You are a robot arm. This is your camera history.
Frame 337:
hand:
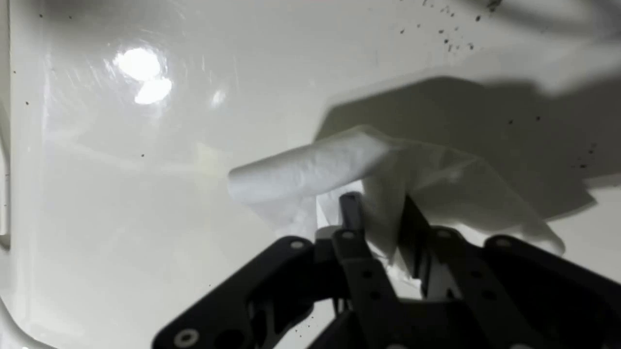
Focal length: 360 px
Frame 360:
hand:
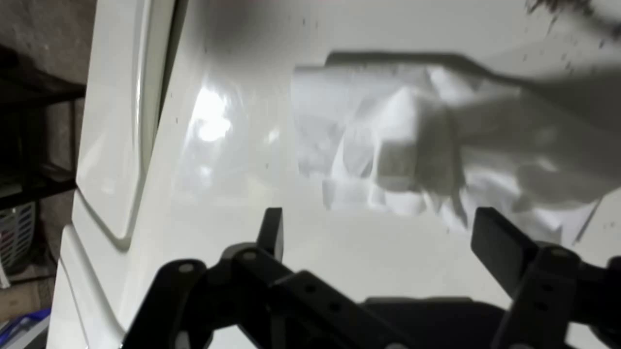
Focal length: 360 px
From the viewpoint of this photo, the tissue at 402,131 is 19.6 centimetres away.
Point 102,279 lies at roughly 35.3 centimetres from the camera.
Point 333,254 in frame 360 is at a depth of 24.4 centimetres.
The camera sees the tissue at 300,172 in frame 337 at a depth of 16.3 centimetres.
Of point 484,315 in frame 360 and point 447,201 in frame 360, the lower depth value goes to point 484,315 in frame 360.
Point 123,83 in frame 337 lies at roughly 18.3 centimetres from the camera.
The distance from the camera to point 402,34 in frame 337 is 15.1 centimetres.
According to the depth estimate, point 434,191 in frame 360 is 20.4 centimetres from the camera.
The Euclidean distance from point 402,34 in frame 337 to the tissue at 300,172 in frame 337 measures 7.4 centimetres.
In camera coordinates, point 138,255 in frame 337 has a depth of 25.1 centimetres.
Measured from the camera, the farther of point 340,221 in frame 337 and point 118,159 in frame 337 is point 118,159 in frame 337.
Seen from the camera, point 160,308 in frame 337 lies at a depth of 27.9 centimetres.
